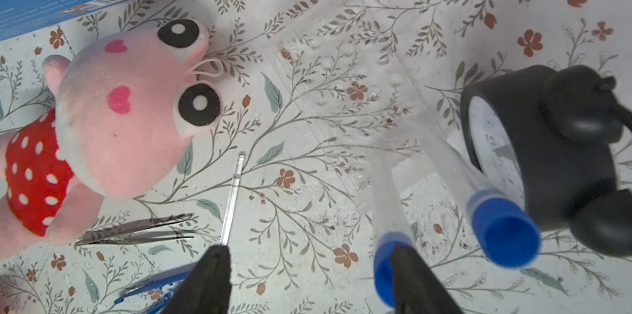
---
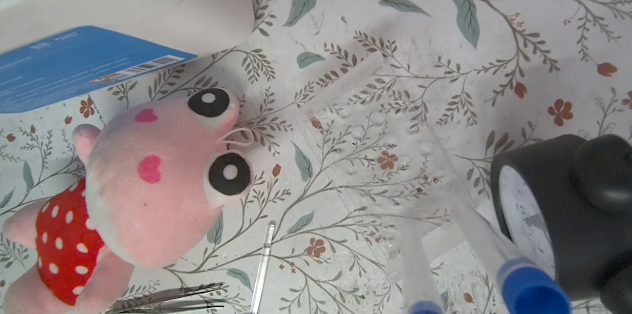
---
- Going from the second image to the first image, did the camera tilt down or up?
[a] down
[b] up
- [a] down
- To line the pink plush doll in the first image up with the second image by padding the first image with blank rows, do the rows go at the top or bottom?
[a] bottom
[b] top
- [b] top
